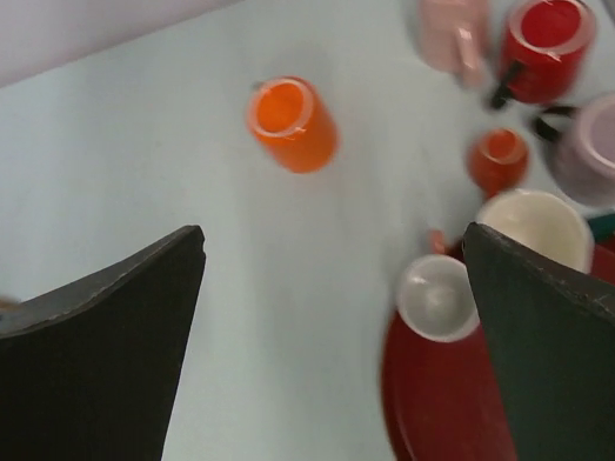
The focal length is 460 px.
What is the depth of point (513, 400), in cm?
11.1
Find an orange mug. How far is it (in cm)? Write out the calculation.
Location: (291, 122)
Endpoints: (264, 82), (320, 167)
Size in the image = sqrt((320 - 264)^2 + (167 - 82)^2) = 102 px
Physical size: about 11.6 cm
Depth = focal length * physical size / size in the image = 460 * 11.6 / 102 = 52.3 cm
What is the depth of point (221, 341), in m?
0.507
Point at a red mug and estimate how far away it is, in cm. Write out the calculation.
Location: (549, 34)
Endpoints: (503, 45), (582, 61)
Size in the image = sqrt((582 - 503)^2 + (61 - 45)^2) = 81 px
Physical size: about 7.6 cm
Depth = focal length * physical size / size in the image = 460 * 7.6 / 81 = 43.2 cm
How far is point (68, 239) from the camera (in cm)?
60.4
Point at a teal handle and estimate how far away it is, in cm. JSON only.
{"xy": [605, 225], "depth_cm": 36.6}
